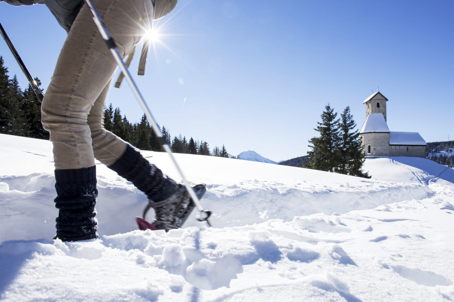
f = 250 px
In camera coordinates, the snowshoe at (171, 210) has a depth of 1.195 m.
Seen from the camera, the black leg warmer at (76, 204) lies at a depth of 1.123 m.
The camera depth at the surface at (65, 55) is 1.126 m.
The surface at (81, 231) is at a depth of 1.122 m.
Relative to the camera, the surface at (67, 230) sits at a depth of 1.120 m.
A string stretched from the snowshoe at (171, 210) to the black leg warmer at (76, 204) would measure 0.416 m.
The surface at (174, 250) has a depth from the camera of 1.100 m.
